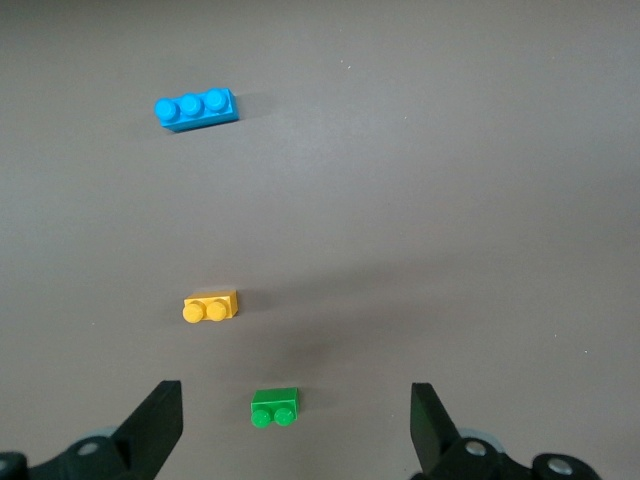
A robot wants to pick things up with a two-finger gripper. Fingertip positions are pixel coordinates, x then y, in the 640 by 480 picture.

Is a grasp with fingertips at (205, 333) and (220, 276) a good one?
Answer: Yes

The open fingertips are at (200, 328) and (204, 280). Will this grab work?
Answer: Yes

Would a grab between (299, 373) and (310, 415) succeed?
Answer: No

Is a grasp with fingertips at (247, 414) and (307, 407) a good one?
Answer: Yes

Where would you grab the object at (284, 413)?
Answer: [[247, 409], [305, 399]]

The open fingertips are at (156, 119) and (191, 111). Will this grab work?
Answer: No

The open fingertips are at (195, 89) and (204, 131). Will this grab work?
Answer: Yes

